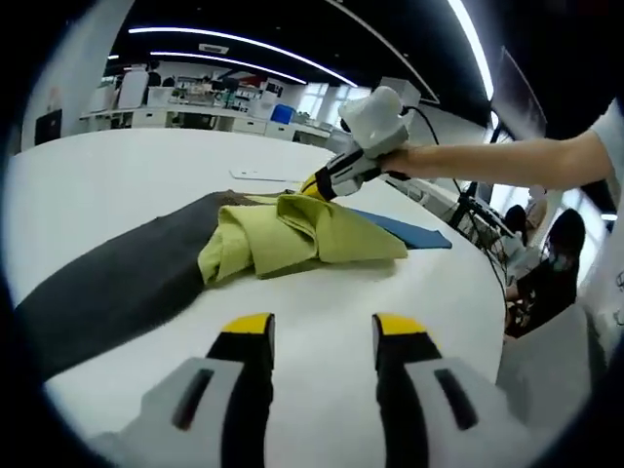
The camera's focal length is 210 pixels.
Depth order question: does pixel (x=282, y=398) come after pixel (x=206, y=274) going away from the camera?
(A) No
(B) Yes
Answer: A
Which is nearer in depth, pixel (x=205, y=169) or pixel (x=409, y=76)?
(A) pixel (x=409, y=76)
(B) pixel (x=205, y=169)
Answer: B
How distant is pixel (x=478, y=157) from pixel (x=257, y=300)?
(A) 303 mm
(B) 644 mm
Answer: A
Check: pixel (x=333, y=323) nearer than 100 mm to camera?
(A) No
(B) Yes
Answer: A
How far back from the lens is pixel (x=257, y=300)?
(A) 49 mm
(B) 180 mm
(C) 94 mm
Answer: B
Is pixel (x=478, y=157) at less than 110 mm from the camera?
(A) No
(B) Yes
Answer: A
